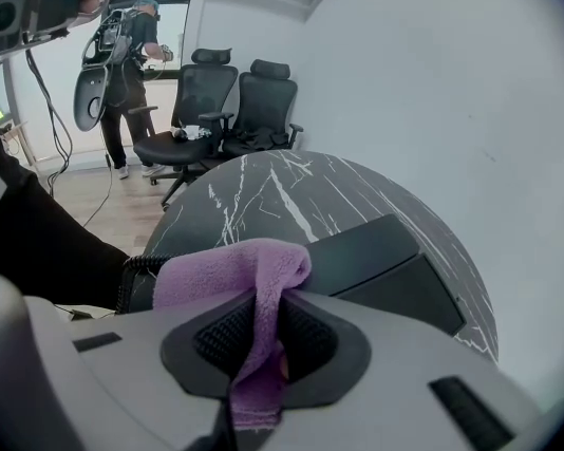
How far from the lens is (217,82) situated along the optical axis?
2.768 feet

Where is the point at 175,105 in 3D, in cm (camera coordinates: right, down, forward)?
(-82.4, -94.1, 89.4)

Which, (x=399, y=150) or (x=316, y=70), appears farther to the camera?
(x=316, y=70)

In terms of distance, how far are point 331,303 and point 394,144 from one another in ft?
2.556

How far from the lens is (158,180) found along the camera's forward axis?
1.166 metres

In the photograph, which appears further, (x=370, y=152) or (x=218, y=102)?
(x=218, y=102)

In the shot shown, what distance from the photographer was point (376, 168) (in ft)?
2.233

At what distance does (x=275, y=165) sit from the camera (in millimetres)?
358

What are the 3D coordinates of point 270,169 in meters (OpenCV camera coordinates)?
(-0.024, -0.124, 0.340)

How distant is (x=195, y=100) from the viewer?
35.17 inches

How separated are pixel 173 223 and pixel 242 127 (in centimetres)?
131.0

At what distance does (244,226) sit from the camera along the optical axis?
0.212 m

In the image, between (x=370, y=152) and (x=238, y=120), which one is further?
(x=238, y=120)

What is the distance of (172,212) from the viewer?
19.1cm

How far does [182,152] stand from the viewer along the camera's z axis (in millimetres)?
775

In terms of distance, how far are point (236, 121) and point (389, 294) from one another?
1.474 metres

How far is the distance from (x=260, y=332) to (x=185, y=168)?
1.283m

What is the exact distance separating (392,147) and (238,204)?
28.51 inches

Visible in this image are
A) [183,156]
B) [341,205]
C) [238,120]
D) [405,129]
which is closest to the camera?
[341,205]

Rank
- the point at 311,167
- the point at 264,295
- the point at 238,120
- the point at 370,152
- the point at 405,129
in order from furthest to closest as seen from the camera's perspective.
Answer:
1. the point at 238,120
2. the point at 370,152
3. the point at 405,129
4. the point at 311,167
5. the point at 264,295

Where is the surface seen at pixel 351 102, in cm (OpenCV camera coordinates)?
(40.2, -67.2, 71.8)

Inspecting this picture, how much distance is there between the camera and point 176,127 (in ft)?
3.178

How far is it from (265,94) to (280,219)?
4.476ft
